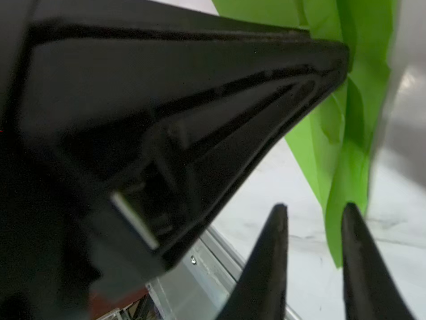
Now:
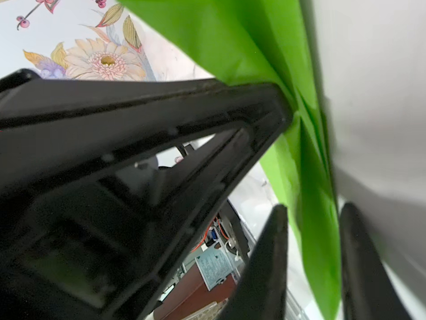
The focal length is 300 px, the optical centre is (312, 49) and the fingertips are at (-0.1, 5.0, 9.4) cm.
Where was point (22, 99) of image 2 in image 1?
[78, 5]
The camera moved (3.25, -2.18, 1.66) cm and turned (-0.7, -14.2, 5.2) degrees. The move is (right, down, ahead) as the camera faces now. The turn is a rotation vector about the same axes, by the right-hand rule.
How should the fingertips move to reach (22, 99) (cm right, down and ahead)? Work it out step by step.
Same point in image 1: (78, 5)
Lens distortion: small
With the camera's turn undone = (78, 5) rotated by (0.7, 14.2, -5.2) degrees = (177, 23)
Shift in x = 177 - 22 = 155 px
Pixels from centre = 177 - 312 = -135 px
Depth = (focal length · move right - pixels from centre · move ahead) / shift = (300 · 3.25 - (-135) · 1.66) / 155 = (975 - (-224.1)) / 155 = 1199.1 / 155 = 7.7 cm
Right of the camera = (x - centre x) · depth / focal length = (22 - 312) · 7.7 / 300 = -7.4 cm
Down from the camera = (y - centre y) · depth / focal length = (99 - 49) · 7.7 / 300 = 1.3 cm
Offset = (right, down, depth) - fingertips = (-7.4, 1.3, 7.7) - (-0.1, 5.0, 9.4) = (-7.3, -3.7, -1.7) cm
Between the fingers? no
